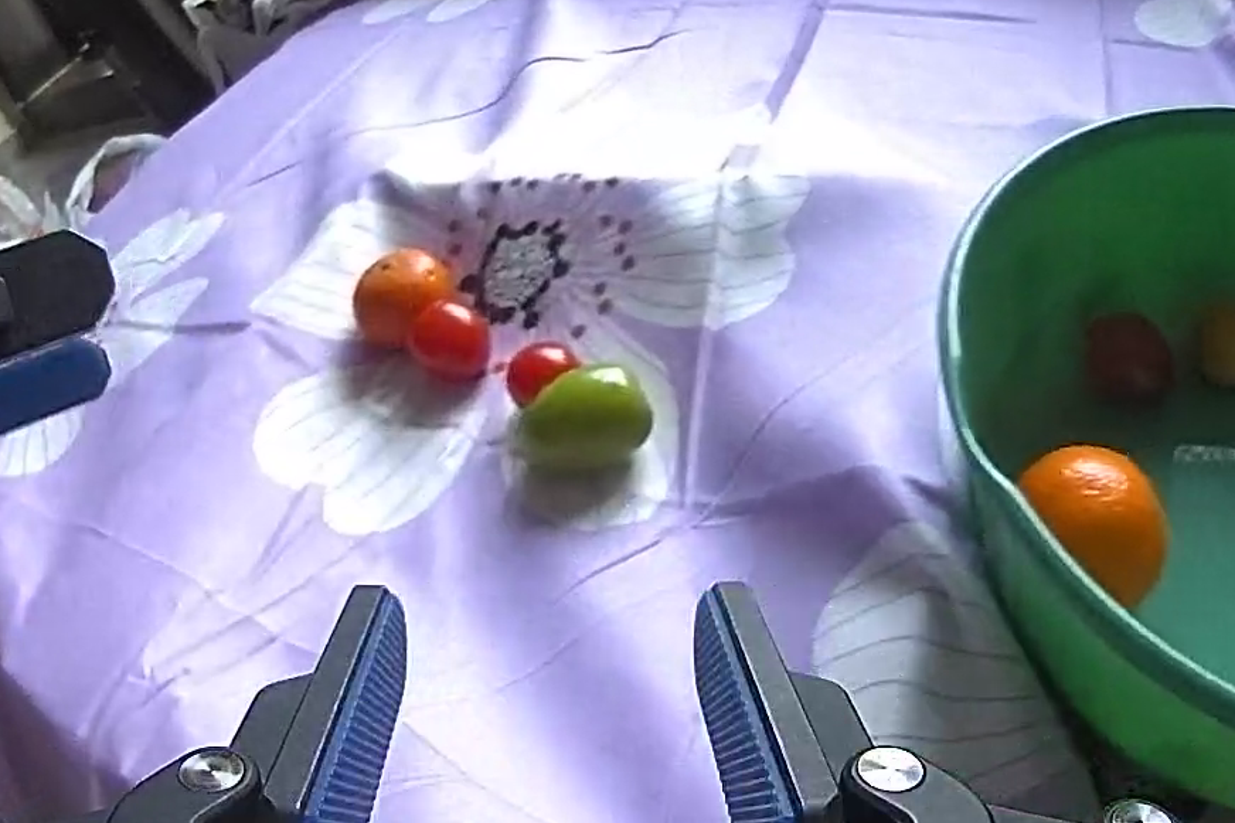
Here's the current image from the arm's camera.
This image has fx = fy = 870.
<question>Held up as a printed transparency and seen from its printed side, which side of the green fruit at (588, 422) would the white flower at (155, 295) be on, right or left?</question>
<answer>Left</answer>
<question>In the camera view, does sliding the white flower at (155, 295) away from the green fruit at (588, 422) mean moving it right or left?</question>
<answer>Left</answer>
